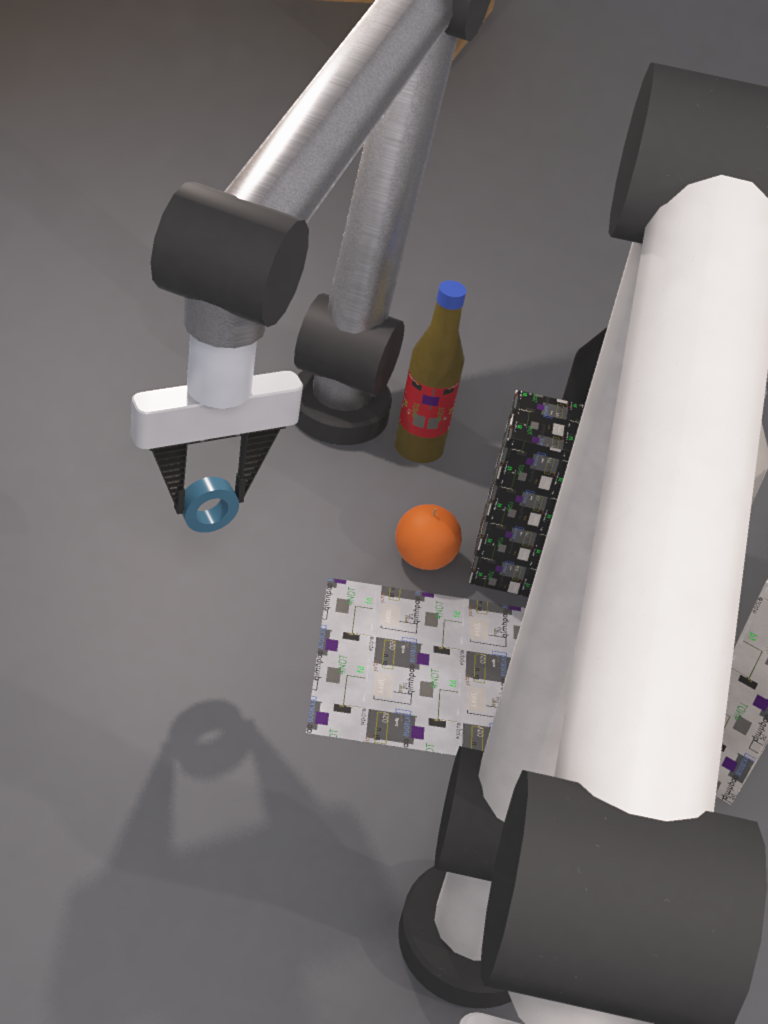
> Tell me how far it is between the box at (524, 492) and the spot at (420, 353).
The distance from the box at (524, 492) to the spot at (420, 353) is 0.8 feet.
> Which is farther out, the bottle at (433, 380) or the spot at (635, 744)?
Depth comparison of the bottle at (433, 380) and the spot at (635, 744): the farther is the bottle at (433, 380).
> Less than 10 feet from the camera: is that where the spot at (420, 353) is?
Yes
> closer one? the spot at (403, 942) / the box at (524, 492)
Between the box at (524, 492) and the spot at (403, 942), the nearer to the camera turns out to be the spot at (403, 942).
